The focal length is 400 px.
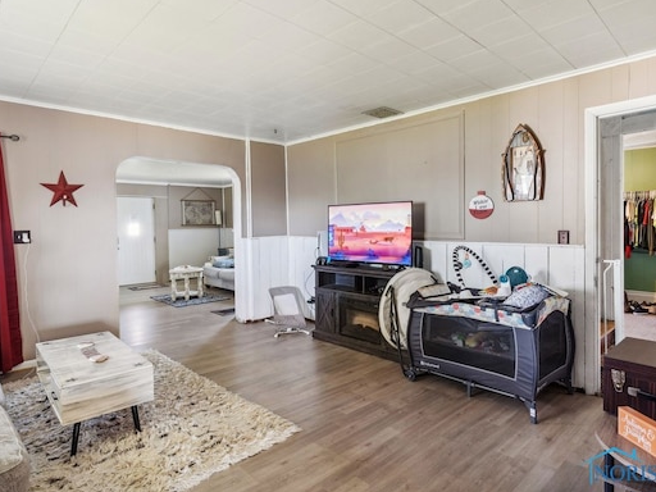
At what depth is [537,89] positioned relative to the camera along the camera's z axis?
3.33 meters

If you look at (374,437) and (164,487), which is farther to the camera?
(374,437)

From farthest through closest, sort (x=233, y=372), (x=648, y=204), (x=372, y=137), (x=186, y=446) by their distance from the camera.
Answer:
(x=648, y=204) > (x=372, y=137) > (x=233, y=372) > (x=186, y=446)

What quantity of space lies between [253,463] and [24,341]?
9.05 feet

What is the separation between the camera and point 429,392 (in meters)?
3.20

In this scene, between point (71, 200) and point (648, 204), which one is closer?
point (71, 200)

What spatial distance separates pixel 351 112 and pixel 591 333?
2904 millimetres

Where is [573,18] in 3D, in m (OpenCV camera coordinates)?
(1.40, -1.30, 2.32)

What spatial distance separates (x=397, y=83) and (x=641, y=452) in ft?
9.42

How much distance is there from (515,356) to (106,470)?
8.54 feet

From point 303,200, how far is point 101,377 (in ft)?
11.8

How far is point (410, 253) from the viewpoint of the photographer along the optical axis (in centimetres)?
398

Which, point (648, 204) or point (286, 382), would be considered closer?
point (286, 382)

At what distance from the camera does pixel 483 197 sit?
371cm

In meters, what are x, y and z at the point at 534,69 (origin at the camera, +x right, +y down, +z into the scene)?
(1.57, -1.34, 3.08)

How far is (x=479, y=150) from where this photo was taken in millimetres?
3708

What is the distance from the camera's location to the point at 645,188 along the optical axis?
6.28 metres

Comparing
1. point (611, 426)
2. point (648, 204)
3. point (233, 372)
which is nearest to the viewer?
point (611, 426)

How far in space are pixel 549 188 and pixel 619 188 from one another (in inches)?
40.0

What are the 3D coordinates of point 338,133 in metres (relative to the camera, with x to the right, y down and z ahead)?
(0.13, -1.41, 5.01)

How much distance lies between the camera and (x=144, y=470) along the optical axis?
2149 mm

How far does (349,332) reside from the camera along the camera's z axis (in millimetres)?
4356

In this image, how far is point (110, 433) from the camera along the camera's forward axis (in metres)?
2.52
